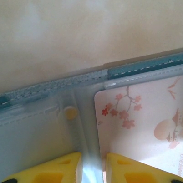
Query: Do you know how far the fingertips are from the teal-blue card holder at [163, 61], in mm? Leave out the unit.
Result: 61
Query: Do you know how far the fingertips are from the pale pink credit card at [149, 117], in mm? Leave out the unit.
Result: 37
